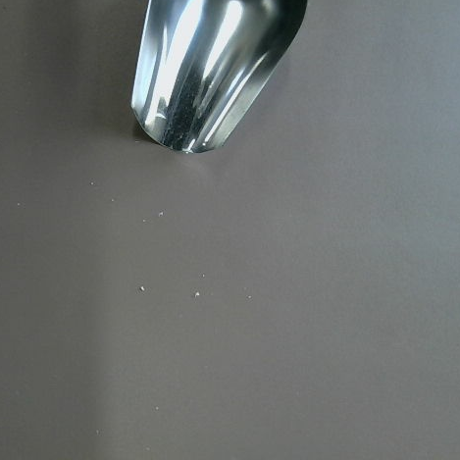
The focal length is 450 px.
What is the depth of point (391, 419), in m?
0.335
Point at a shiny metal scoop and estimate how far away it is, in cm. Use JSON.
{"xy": [216, 59], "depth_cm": 30.1}
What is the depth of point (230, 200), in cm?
32.7
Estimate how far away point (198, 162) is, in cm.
32.6
